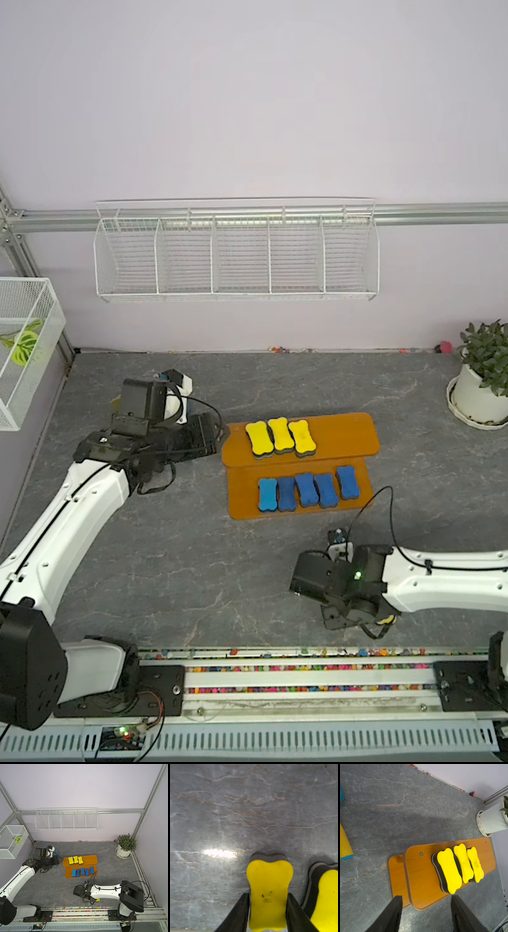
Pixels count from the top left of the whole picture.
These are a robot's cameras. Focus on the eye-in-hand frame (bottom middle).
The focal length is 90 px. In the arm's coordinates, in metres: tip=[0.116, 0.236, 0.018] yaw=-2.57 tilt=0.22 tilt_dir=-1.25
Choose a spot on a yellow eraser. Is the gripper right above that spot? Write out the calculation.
Yellow eraser: at (269, 880)
Spot straight below the gripper: (266, 899)
Offset right in the picture ≈ 0.001 m
Offset up in the picture ≈ 0.027 m
Picture right, in the arm's axes = (cos(yaw), sin(yaw)) = (cos(-2.57), sin(-2.57)) = (-0.841, -0.541)
Picture up, in the arm's axes = (-sin(yaw), cos(yaw)) = (0.541, -0.841)
Move = offset right × picture right + offset up × picture up = 0.001 × (-0.841, -0.541) + 0.027 × (0.541, -0.841) = (0.014, -0.023) m
New position = tip + move = (0.116, 0.236) + (0.014, -0.023) = (0.130, 0.213) m
Distance to move = √(0.014² + (-0.023)²) = 0.027 m
Lined up (within 0.02 m)? 0.027 ≥ 0.02, so no
